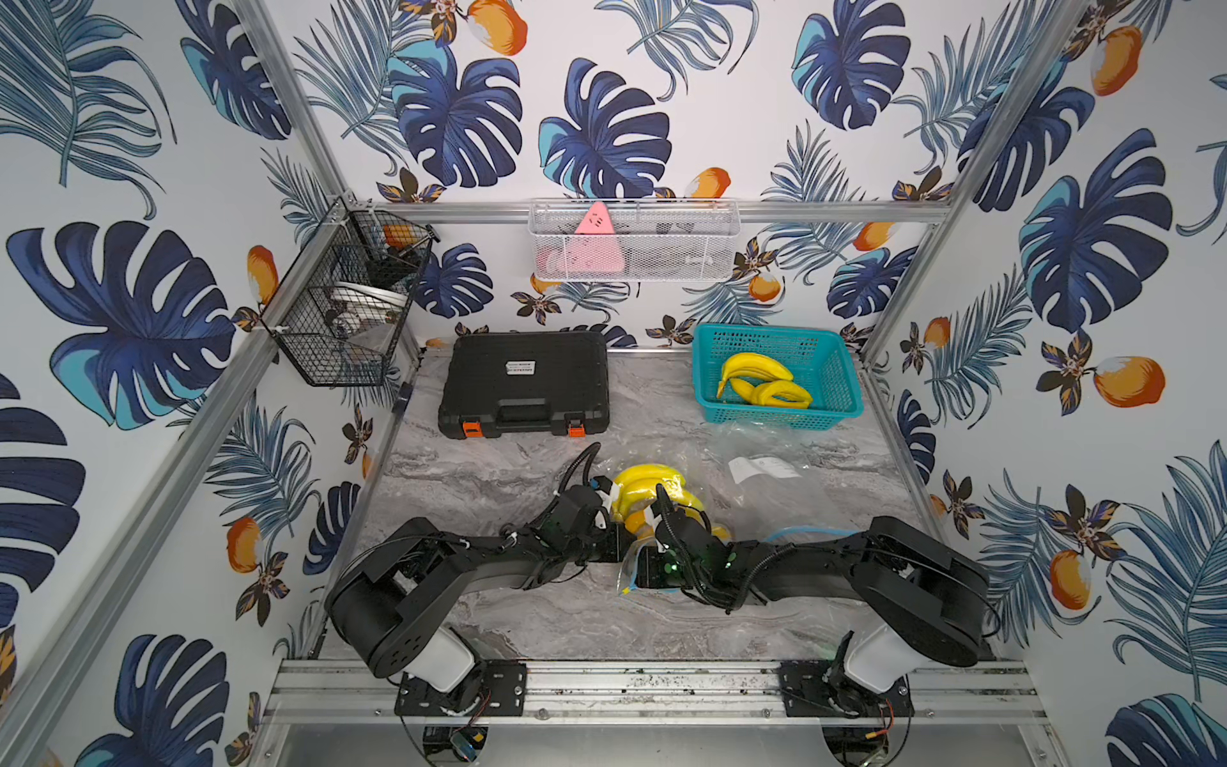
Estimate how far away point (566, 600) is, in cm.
85.6
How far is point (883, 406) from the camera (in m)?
1.191
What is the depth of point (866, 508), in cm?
96.8
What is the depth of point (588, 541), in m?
0.773
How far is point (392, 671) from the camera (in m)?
0.453
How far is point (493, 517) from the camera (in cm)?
95.7
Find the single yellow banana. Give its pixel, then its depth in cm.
(778, 392), 105.4 cm
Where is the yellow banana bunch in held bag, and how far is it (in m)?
(750, 365), 1.107 m
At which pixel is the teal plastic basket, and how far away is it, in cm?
(818, 361), 116.9 cm
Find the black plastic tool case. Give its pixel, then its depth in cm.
(530, 385), 108.2 cm
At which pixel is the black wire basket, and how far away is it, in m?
(363, 284), 0.824 m
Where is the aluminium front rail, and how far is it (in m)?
(560, 695), 0.772 m
